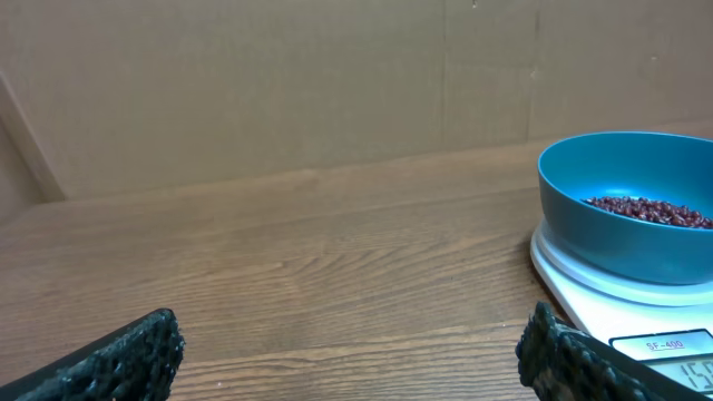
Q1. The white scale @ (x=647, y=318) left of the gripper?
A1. no

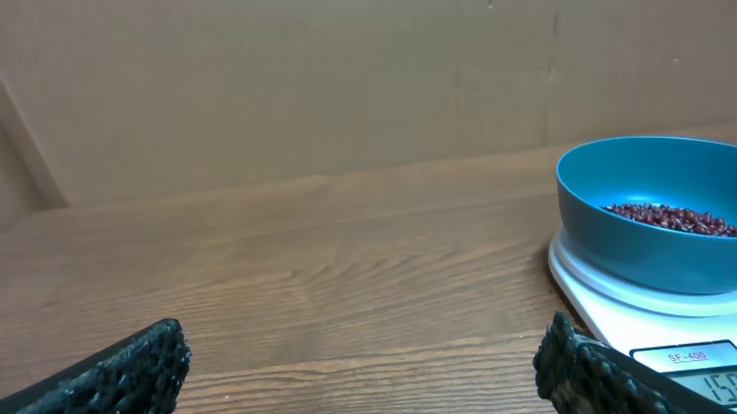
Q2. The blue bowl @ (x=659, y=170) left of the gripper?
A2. no

